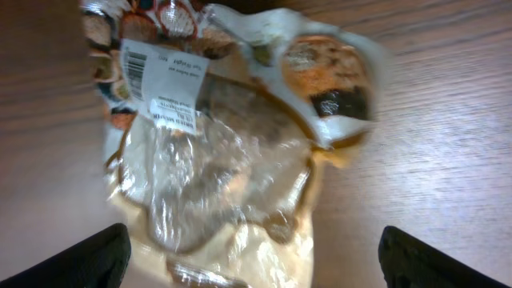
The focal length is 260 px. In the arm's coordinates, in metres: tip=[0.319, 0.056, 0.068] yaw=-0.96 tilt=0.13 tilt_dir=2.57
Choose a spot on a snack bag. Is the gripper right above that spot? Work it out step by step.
Snack bag: pixel (216, 160)
Spot straight below the gripper: (264, 171)
Offset right in the picture ≈ -0.026 m
Offset up in the picture ≈ 0.003 m
Picture right, in the arm's axes = (cos(yaw), sin(yaw)) = (cos(-0.96), sin(-0.96)) = (0.574, -0.819)
Picture up, in the arm's axes = (-sin(yaw), cos(yaw)) = (0.819, 0.574)
Move = offset right × picture right + offset up × picture up = -0.026 × (0.574, -0.819) + 0.003 × (0.819, 0.574) = (-0.012, 0.023) m
Goal = tip + move = (0.319, 0.056) + (-0.012, 0.023) = (0.307, 0.079) m
Length of the move = √((-0.012)² + 0.023²) = 0.026 m
Lined up (within 0.02 m)? 0.026 ≥ 0.02, so no
